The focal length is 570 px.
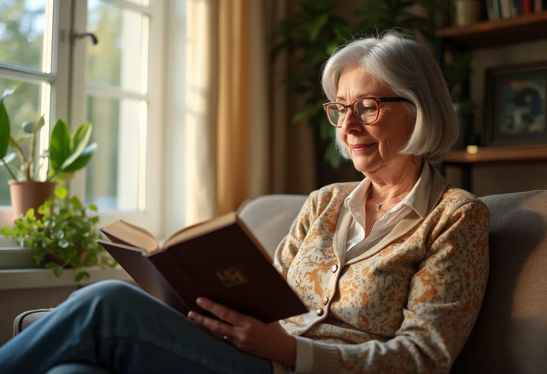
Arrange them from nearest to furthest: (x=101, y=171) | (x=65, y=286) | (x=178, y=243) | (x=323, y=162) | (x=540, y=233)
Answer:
(x=178, y=243)
(x=540, y=233)
(x=65, y=286)
(x=101, y=171)
(x=323, y=162)

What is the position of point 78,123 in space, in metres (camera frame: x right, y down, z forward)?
(-0.78, -0.25, 2.27)

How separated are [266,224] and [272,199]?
12 cm

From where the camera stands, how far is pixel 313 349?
107 cm

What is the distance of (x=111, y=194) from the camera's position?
8.30 ft

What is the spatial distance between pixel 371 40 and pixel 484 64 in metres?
1.58

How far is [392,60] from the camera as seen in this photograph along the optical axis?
134 cm

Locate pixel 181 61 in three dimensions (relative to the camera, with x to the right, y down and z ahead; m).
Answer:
(-0.43, -0.59, 2.66)

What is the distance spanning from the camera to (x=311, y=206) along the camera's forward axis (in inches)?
60.2

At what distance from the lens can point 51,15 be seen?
2.21 metres

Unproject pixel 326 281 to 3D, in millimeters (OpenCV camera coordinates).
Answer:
(123, 218, 1309)

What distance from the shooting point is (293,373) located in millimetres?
1086

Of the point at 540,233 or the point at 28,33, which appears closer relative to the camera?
the point at 540,233

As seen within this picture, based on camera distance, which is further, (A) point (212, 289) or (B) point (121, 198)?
(B) point (121, 198)

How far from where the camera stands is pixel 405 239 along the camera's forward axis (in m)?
1.26

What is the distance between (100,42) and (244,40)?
0.65m

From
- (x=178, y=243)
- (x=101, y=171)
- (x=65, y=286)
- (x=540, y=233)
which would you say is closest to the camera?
(x=178, y=243)

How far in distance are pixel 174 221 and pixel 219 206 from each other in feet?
0.89

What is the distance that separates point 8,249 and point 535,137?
2.13 m

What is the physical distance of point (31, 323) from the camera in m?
1.30

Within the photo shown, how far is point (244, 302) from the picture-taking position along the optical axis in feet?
3.42

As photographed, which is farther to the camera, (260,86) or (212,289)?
(260,86)

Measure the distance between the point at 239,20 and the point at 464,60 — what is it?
3.38ft
